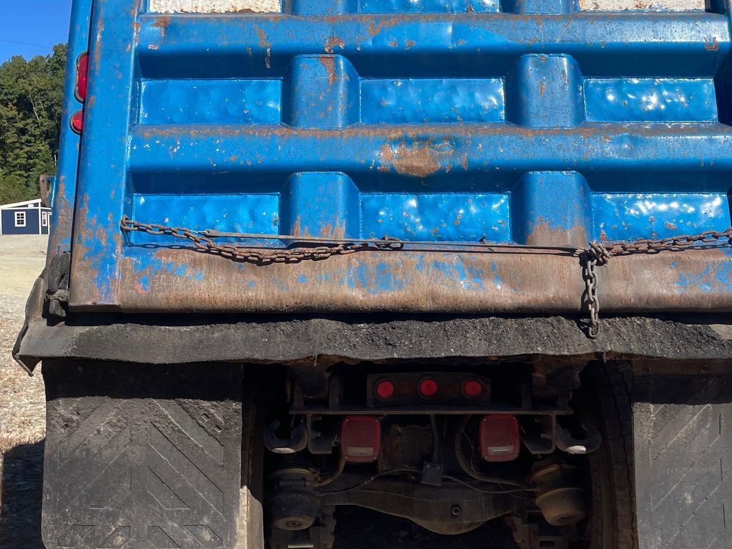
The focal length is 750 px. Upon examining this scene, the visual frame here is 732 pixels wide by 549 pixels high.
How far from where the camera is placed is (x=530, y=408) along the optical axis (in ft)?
8.06

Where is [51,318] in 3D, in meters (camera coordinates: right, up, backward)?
(-0.96, -0.13, -2.29)

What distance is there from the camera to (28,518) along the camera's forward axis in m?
4.08

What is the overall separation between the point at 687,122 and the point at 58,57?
83.8 m

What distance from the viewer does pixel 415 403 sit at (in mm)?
2514

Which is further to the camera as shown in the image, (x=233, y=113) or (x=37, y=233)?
(x=37, y=233)

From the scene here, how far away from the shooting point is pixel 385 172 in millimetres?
2372

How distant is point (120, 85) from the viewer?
2.40 metres

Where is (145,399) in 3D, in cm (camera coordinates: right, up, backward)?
(-68, -38, -233)

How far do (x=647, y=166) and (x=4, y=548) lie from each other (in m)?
3.42

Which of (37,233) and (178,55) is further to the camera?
(37,233)

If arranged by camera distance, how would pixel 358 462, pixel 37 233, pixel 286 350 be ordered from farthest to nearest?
pixel 37 233, pixel 358 462, pixel 286 350

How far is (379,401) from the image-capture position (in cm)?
250

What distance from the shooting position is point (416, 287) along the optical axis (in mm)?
2258

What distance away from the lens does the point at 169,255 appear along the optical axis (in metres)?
2.28

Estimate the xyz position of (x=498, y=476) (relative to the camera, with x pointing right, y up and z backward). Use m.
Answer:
(0.48, -0.74, -2.79)

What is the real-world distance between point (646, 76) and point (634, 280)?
2.39 ft

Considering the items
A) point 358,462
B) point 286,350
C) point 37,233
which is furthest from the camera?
point 37,233

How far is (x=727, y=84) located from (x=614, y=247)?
710mm

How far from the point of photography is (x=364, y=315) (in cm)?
229

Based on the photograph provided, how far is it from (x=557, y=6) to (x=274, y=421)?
1694 mm

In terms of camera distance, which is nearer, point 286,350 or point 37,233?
point 286,350

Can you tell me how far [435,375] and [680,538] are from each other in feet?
2.91
